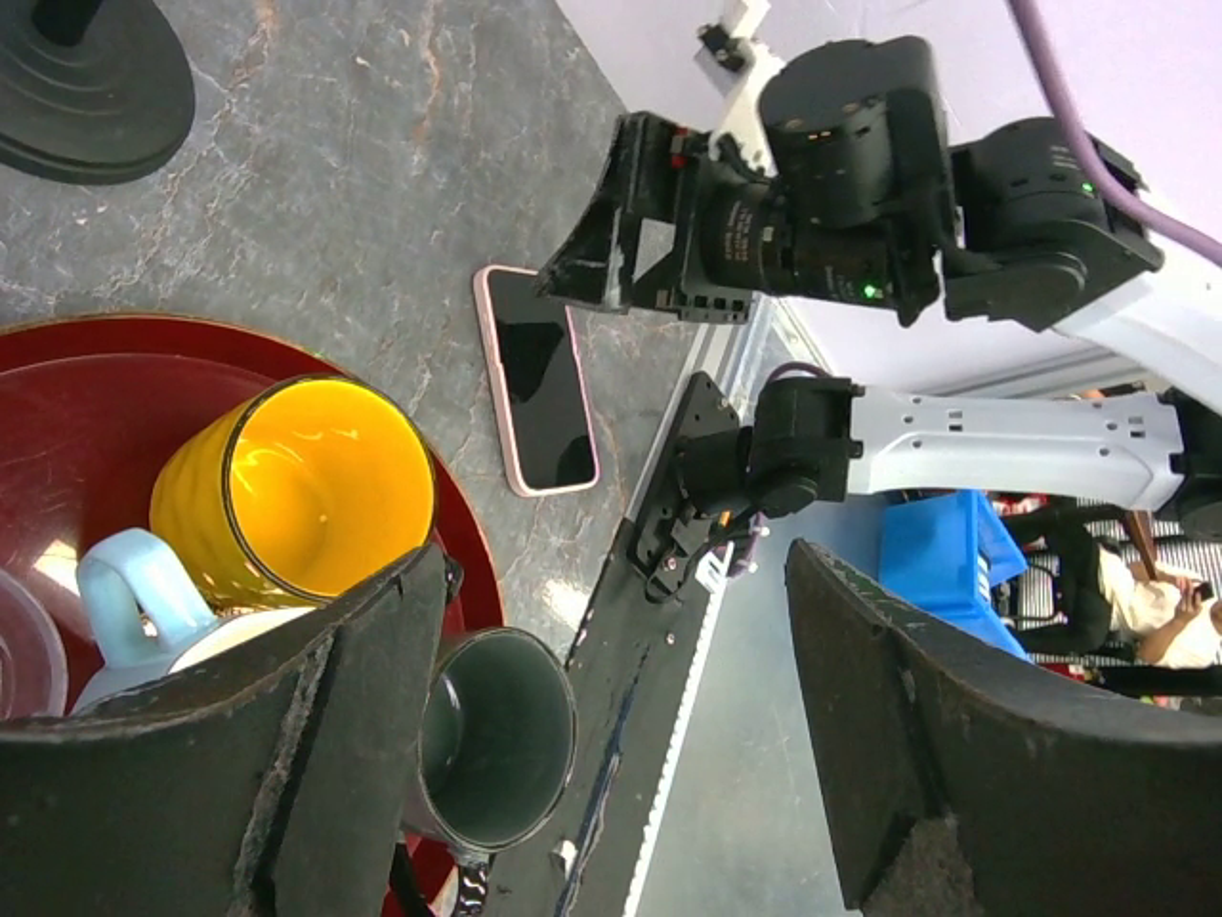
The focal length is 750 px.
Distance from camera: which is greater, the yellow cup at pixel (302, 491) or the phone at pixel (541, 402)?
It's the phone.
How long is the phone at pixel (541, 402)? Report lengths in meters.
Around 0.15 m, longest side.
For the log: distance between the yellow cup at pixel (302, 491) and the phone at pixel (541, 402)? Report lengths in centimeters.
Just about 18 cm.
